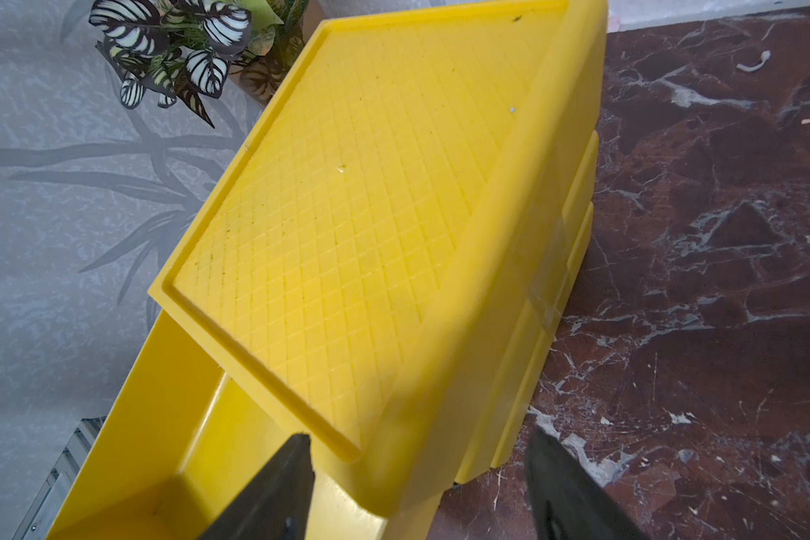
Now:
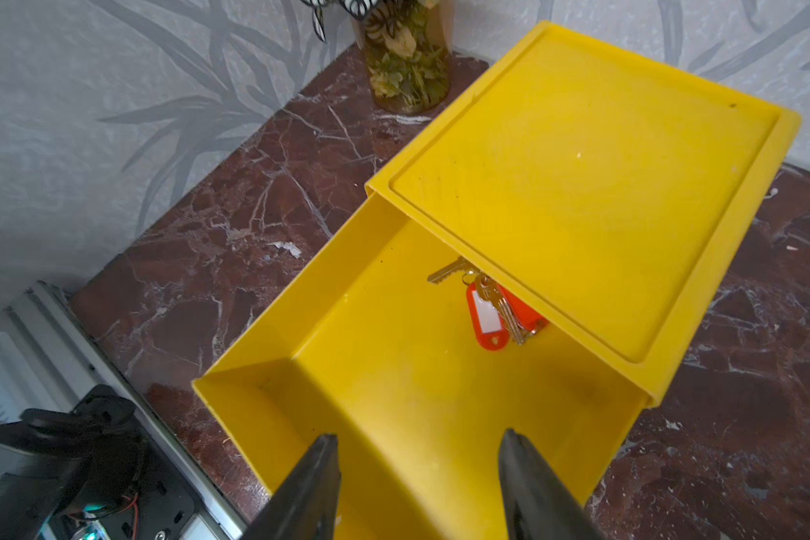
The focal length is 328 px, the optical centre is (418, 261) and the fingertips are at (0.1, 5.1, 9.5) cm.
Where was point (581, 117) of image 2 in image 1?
[351, 117]
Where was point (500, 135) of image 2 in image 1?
[273, 177]
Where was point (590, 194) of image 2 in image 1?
[349, 215]
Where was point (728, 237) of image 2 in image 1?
[485, 210]
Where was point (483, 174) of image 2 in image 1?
[251, 234]
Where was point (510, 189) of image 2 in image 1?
[272, 242]
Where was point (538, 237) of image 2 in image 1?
[289, 295]
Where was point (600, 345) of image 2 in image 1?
[319, 441]
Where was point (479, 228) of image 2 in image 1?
[236, 307]
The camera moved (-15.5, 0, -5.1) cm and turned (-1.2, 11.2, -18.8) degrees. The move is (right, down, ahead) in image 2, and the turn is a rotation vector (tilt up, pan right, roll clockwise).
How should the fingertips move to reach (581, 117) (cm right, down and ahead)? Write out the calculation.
Match in image 1: (351, 117)
Lens distortion: small
With the camera's turn undone = (351, 117) rotated by (1.2, -11.2, 18.8) degrees = (336, 76)
Disparity in x = 336 - 581 = -245 px
Pixels from centre = 336 - 418 = -82 px
Depth = (focal length · move right - pixels from centre · move ahead) / disparity = (328 · (-15.5) - (-82) · (-5.1)) / (-245) = (-5084 - 418.2) / (-245) = -5502.2 / (-245) = 22.5 cm
Right of the camera ≈ 11.2 cm
Down from the camera ≈ -9.2 cm
From the fingertips = (right, down, depth) - fingertips = (11.2, -9.2, 22.5) - (0.1, 5.1, 9.5) = (11.1, -14.3, 13.0) cm
Between the fingers? no
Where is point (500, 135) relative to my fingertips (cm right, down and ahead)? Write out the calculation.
Match in image 1: (273, 177)
Lens distortion: small
With the camera's turn undone = (273, 177) rotated by (1.2, -11.2, 18.8) degrees = (230, 102)
Disparity in x = 230 - 500 = -270 px
Pixels from centre = 230 - 418 = -188 px
Depth = (focal length · move right - pixels from centre · move ahead) / disparity = (328 · (-15.5) - (-188) · (-5.1)) / (-270) = (-5084 - 958.8) / (-270) = -6042.8 / (-270) = 22.4 cm
Right of the camera ≈ 5.6 cm
Down from the camera ≈ -8.0 cm
From the fingertips = (right, down, depth) - fingertips = (5.6, -8.0, 22.4) - (0.1, 5.1, 9.5) = (5.5, -13.1, 12.9) cm
Between the fingers? no
